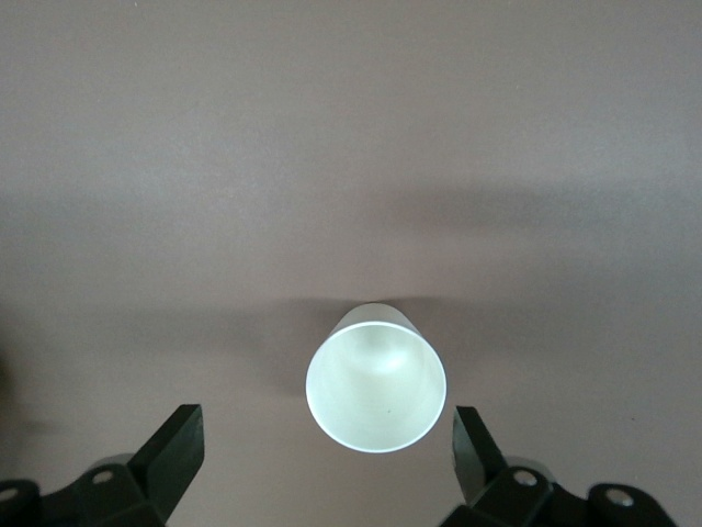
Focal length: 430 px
which farther the surface at (489, 471) or the surface at (122, 302): The surface at (122, 302).
the surface at (570, 421) camera depth: 32.4 centimeters.
measured distance the surface at (122, 302) to the surface at (319, 45): 23.1 centimeters.
the surface at (156, 425) compared to the surface at (449, 121), nearer: The surface at (449, 121).
estimated depth of the surface at (17, 154): 29.5 centimeters.
Euclidean the surface at (449, 121)–the surface at (17, 154): 30.1 centimeters.
